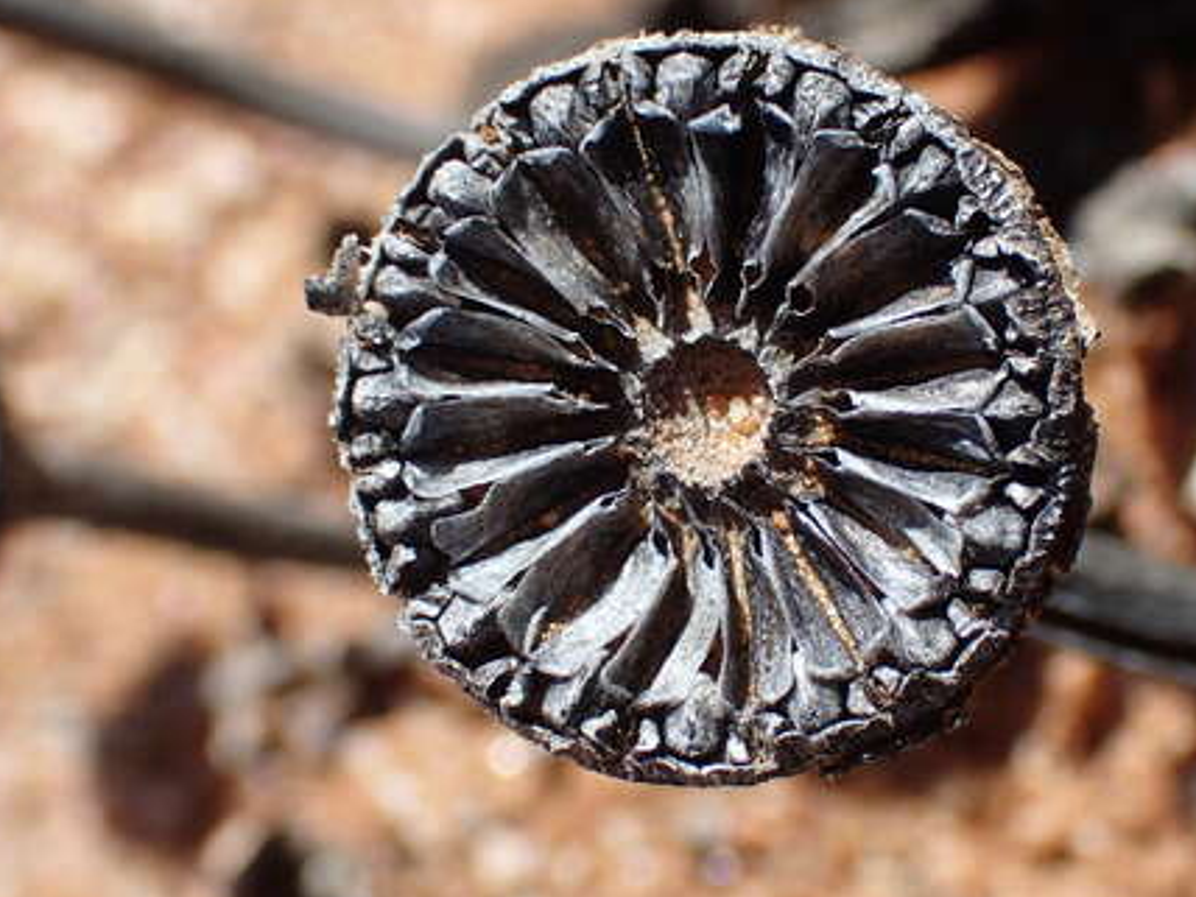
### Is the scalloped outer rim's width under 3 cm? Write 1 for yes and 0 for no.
1

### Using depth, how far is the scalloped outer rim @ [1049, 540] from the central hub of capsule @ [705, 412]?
They're about 0.7 cm apart.

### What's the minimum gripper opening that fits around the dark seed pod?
roughly 1.5 cm

